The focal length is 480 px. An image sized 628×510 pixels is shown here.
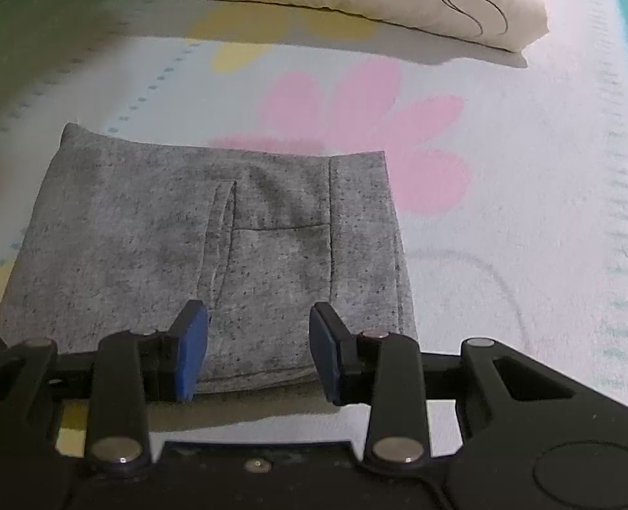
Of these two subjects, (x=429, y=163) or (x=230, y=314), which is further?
(x=429, y=163)

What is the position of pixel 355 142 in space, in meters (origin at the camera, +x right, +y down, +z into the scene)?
(0.039, -0.100, 0.421)

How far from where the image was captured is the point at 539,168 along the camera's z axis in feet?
1.292

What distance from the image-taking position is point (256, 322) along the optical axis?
0.301 m

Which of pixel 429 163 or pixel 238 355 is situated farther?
pixel 429 163

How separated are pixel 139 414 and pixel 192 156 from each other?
348 millimetres

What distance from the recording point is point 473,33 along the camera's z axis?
0.489 metres

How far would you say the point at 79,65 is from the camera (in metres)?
0.542

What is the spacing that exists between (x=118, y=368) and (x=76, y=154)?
385mm

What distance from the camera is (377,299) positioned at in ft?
1.008

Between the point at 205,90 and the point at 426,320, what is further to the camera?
the point at 205,90

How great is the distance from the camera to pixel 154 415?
27.9 centimetres

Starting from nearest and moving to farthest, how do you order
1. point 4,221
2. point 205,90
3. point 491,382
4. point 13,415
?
point 13,415 < point 491,382 < point 4,221 < point 205,90

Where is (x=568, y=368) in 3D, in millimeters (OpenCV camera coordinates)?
(175, 81, 289)

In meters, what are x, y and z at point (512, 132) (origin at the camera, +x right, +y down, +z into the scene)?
(0.193, -0.111, 0.421)

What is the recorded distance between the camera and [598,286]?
0.323m

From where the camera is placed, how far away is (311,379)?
11.06 inches

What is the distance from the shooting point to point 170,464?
0.057m

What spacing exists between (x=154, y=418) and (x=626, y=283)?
0.357 m

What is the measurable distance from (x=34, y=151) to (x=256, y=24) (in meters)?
0.316

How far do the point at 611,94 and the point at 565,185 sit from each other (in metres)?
0.183

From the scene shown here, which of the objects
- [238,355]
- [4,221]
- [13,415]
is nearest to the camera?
[13,415]

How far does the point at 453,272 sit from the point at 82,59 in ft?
1.761
